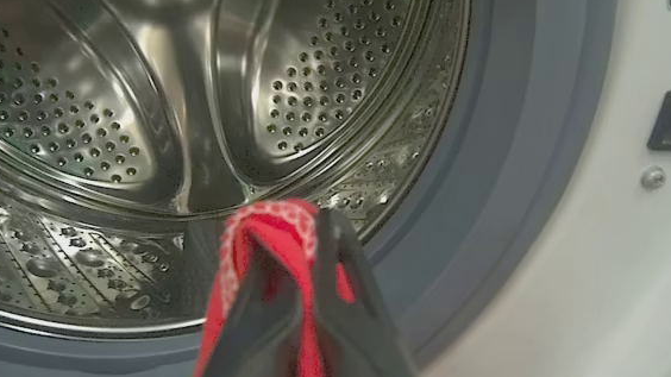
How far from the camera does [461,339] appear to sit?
0.272m

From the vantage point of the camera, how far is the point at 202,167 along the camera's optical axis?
56.2 centimetres

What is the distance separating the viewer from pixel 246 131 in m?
0.564

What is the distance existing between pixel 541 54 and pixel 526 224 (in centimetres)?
7.4

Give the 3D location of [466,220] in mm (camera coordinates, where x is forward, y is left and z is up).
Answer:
(236, -54, -13)

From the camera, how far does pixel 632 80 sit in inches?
8.36

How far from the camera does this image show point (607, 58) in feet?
0.684

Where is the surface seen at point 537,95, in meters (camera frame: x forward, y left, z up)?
(0.210, -0.073, 0.034)

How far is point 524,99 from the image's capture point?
0.209 metres

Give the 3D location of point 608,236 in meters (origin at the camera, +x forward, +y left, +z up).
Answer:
(0.244, -0.115, -0.020)

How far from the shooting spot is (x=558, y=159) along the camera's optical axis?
22.7 centimetres

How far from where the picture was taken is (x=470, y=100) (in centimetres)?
21.8

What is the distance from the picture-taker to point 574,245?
0.247 m
